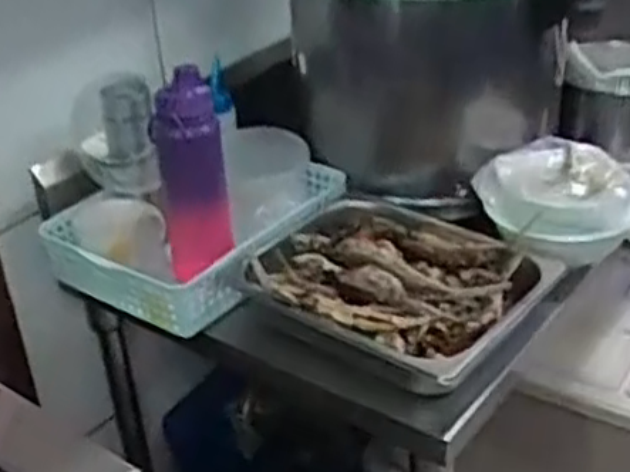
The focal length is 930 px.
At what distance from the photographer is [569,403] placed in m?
1.307

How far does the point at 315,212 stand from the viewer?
46.57 inches

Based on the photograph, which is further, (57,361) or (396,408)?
(57,361)

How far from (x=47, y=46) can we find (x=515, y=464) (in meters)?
0.931

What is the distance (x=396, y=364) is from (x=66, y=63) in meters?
0.691

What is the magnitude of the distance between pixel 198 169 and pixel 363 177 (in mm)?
307

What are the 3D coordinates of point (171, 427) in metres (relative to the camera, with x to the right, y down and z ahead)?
(-0.221, 0.294, 1.430)

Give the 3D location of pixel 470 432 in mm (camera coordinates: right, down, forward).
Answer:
(167, 213, 1012)

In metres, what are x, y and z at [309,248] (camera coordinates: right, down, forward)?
(-0.006, 0.014, 1.055)

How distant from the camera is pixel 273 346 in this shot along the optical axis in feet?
3.455

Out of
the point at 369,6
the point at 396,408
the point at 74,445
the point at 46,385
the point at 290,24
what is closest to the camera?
the point at 74,445

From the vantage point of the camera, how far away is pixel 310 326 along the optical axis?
1.018m

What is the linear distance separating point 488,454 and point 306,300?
0.546 metres

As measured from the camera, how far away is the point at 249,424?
1436 millimetres

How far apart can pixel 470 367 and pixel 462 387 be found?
0.040m

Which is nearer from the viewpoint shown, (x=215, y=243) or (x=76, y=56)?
(x=215, y=243)

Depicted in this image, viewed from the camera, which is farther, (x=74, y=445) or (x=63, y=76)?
(x=63, y=76)

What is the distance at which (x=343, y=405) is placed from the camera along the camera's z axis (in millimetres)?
1032

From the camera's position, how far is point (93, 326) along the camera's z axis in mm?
1310

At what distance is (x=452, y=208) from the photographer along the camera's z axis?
3.974 feet

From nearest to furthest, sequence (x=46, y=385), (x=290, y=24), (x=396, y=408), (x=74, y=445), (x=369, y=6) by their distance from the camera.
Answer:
(x=74, y=445) < (x=396, y=408) < (x=369, y=6) < (x=290, y=24) < (x=46, y=385)

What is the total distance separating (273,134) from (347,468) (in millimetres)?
598

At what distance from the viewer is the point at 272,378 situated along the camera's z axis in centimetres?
110.5
